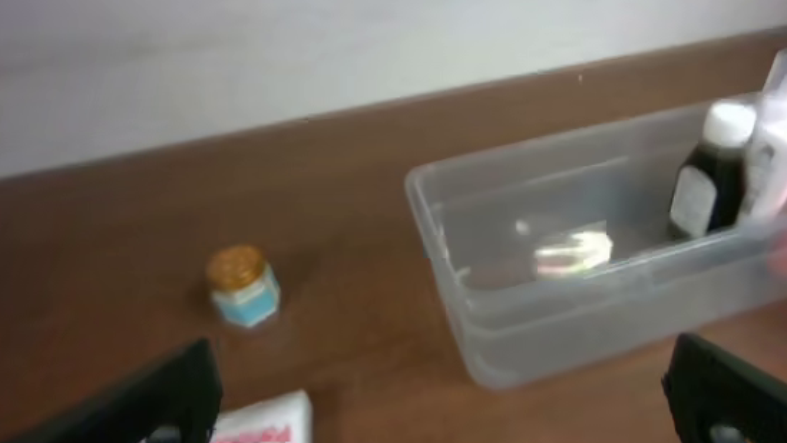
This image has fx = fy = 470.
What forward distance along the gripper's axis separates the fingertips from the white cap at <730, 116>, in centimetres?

roughly 25 centimeters

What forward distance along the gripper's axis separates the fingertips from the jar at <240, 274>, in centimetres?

roughly 20 centimeters

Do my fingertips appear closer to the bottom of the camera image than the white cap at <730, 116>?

yes

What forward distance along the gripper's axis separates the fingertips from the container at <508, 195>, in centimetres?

roughly 25 centimeters

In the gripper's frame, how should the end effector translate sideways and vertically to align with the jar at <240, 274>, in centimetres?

left: 15 centimeters, then down: 12 centimeters

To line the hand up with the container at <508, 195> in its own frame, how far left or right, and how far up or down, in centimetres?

right: 5 centimeters, then down: 9 centimeters

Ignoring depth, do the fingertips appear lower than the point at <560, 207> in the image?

yes

